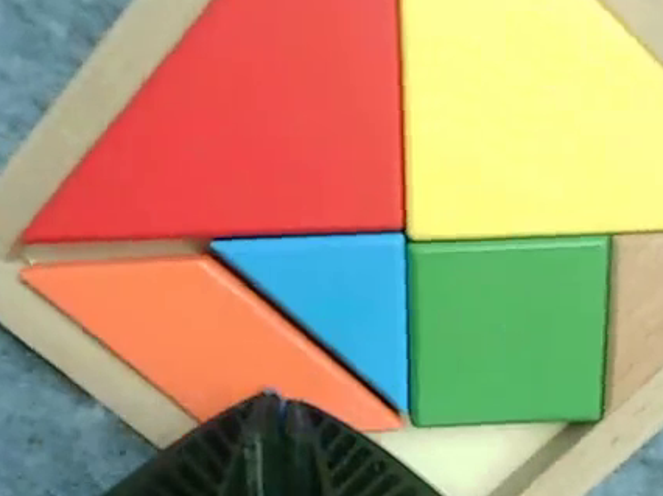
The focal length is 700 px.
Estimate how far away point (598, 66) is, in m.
0.115
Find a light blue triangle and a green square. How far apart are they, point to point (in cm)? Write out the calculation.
Light blue triangle: pixel (338, 293), depth ≈ 12.5 cm
Green square: pixel (509, 328), depth ≈ 12.5 cm
Gap in the image plane ≈ 3.1 cm
Depth gap = 12.5 - 12.5 = 0.0 cm
Straight-line distance = √(gap in the image plane² + depth gap²) = √(3.1² + 0.0²) = 3.1 cm
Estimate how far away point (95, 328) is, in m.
0.129
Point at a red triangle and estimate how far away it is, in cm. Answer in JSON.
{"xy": [262, 98], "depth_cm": 11.7}
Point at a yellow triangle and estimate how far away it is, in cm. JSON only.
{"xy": [540, 98], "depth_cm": 11.6}
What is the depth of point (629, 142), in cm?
11.8
